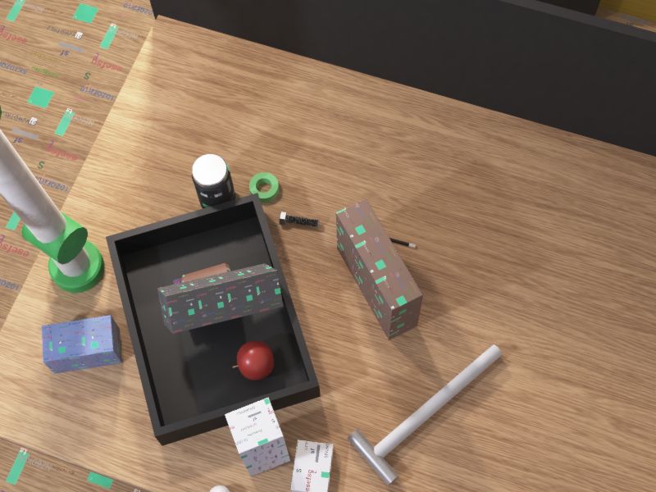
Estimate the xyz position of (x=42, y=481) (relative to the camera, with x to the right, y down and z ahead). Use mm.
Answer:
(-729, 602, 2566)

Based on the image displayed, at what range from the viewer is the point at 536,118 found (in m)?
2.051

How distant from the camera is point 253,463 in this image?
1.711 metres

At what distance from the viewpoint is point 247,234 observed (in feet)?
6.489

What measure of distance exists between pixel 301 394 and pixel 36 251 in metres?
1.307

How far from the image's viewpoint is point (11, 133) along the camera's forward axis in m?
2.971

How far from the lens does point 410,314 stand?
180.9 cm

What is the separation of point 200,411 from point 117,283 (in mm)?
282

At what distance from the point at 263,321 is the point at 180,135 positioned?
0.444m

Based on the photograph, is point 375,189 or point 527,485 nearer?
point 527,485

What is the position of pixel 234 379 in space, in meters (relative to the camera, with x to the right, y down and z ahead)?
(-0.172, 0.247, 1.862)

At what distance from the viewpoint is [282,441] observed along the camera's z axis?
164.9 cm

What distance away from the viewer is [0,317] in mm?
2744

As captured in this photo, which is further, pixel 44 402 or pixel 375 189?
pixel 375 189

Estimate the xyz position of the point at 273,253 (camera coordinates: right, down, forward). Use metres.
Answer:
(-0.102, 0.015, 1.882)

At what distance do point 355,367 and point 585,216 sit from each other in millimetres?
549

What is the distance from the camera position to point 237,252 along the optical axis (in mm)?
1963

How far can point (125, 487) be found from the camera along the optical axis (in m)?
2.555

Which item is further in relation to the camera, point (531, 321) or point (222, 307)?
point (531, 321)

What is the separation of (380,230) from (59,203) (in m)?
1.386

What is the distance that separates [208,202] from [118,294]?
0.817 ft
